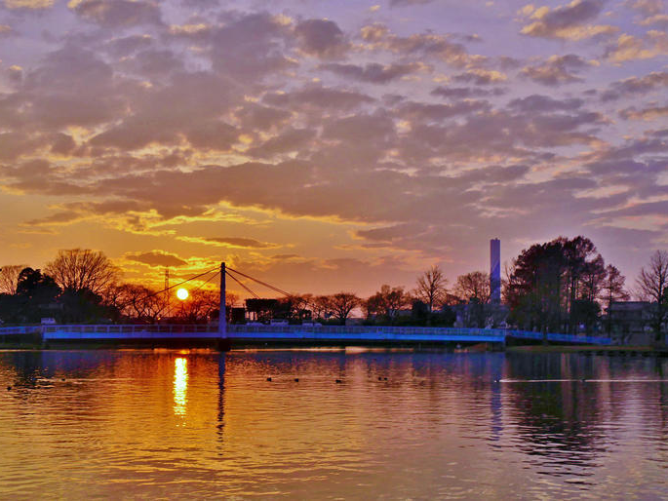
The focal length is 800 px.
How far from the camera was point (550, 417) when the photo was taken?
3604 centimetres

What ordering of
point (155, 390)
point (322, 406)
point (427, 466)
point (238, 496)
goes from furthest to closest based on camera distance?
point (155, 390) → point (322, 406) → point (427, 466) → point (238, 496)

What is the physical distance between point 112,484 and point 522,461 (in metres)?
12.0

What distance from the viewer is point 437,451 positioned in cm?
2593

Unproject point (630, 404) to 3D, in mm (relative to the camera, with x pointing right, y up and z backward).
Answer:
(15661, -8168, -42095)

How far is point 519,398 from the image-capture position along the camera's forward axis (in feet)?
151

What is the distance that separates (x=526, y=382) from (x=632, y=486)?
129 feet

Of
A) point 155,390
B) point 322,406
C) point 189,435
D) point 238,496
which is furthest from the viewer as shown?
point 155,390

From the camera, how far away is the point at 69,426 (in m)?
31.7

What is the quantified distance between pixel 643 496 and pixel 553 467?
3707 millimetres

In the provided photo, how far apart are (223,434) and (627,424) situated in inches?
661

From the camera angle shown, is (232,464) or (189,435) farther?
(189,435)

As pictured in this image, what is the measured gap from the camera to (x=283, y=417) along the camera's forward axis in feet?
115

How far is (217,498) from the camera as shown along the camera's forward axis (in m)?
19.5

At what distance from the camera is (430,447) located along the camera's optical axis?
26.7m

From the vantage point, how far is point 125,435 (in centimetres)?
2939

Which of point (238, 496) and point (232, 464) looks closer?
point (238, 496)

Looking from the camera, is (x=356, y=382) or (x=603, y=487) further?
(x=356, y=382)

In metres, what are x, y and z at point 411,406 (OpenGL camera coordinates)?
(3.87, -7.86, -40.02)

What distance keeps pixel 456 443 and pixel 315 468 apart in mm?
6567

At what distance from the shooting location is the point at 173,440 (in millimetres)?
28401

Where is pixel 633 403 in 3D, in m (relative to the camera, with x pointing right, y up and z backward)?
(16.26, -8.29, -43.28)

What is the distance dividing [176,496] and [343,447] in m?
8.36
